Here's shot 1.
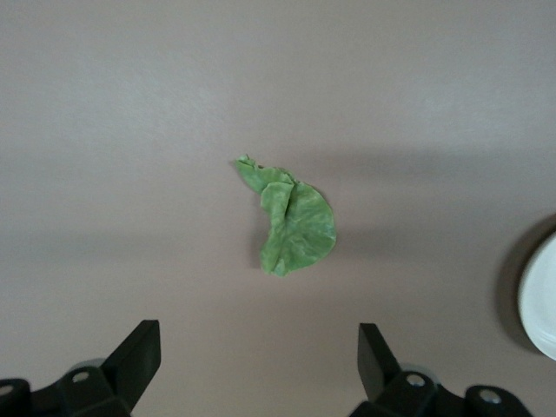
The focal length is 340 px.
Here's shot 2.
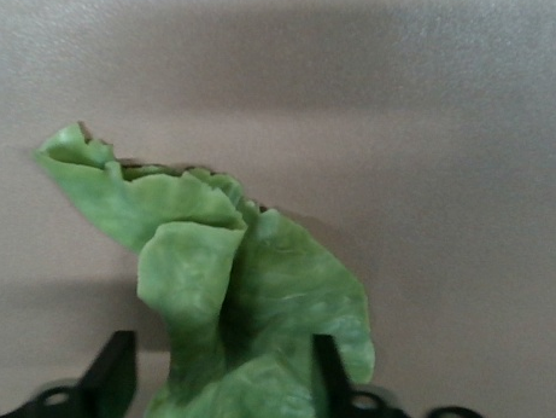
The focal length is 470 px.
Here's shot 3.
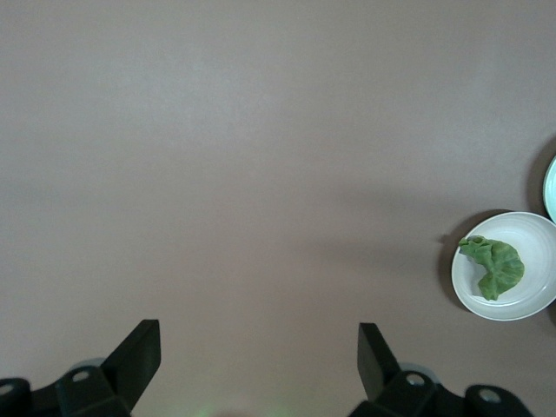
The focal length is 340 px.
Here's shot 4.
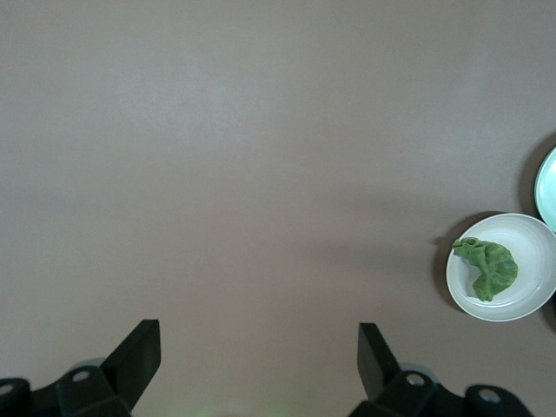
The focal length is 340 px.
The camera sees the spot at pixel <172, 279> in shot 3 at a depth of 627 mm.
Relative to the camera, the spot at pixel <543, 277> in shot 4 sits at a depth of 585 mm.
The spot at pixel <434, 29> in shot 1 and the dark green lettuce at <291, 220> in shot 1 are 248 mm apart.
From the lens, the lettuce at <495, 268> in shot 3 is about 577 mm away.
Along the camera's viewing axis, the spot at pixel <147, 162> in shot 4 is 593 mm out.
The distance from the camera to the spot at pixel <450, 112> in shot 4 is 558 mm.
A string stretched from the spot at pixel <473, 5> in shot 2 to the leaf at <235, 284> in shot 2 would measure 116 mm.
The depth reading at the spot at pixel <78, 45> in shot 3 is 552 mm.
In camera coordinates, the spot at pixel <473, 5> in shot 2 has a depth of 146 mm.
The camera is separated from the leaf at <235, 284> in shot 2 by 156 mm.
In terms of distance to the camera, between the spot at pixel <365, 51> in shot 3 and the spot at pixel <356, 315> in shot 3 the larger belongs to the spot at pixel <356, 315> in shot 3.
